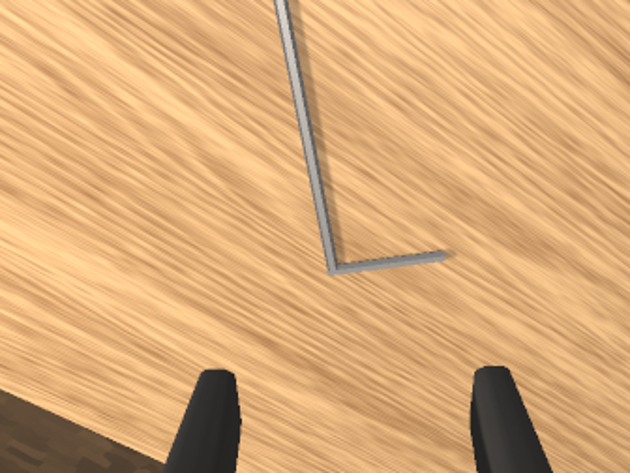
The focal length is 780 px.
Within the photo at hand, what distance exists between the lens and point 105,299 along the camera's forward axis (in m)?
0.211

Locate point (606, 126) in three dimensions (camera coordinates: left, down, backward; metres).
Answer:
(-0.068, -0.026, -0.180)

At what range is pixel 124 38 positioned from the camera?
0.171 metres

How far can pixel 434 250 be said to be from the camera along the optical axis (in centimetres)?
20.0

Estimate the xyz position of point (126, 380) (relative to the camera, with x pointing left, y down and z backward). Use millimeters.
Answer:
(54, 41, -227)

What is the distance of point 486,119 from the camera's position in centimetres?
17.9

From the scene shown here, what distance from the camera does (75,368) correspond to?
0.225 meters

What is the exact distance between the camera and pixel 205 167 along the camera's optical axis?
0.188 metres

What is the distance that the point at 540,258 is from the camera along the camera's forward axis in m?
0.201

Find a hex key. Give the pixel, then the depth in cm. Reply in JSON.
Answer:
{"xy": [310, 137], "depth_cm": 18.0}

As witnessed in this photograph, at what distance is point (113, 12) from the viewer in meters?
0.167
